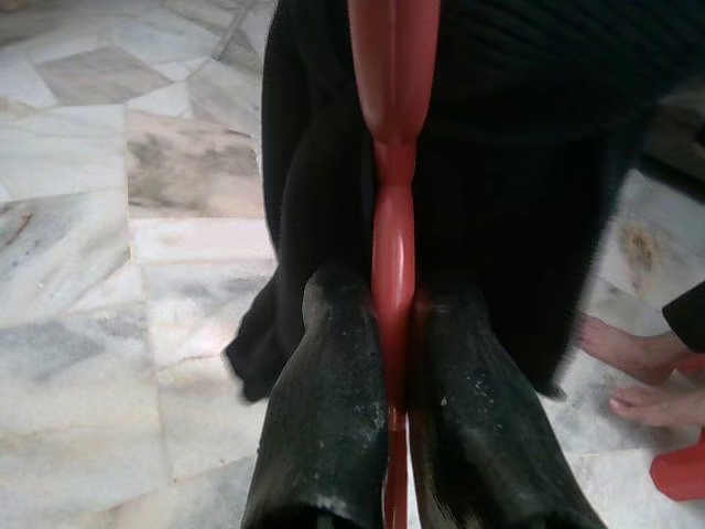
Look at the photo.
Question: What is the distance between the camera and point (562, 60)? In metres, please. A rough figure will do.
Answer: In this image, the depth of point (562, 60) is roughly 0.07 metres.

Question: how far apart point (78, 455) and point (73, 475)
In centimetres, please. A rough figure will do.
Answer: Taking depth into account, point (78, 455) and point (73, 475) are 3 centimetres apart.

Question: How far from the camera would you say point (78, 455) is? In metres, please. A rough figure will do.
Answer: Point (78, 455) is at a depth of 0.70 metres.

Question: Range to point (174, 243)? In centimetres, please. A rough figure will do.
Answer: The camera sees point (174, 243) at a depth of 95 centimetres.

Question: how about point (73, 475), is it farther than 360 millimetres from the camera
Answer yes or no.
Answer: yes

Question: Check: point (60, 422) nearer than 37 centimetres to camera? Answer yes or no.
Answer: no

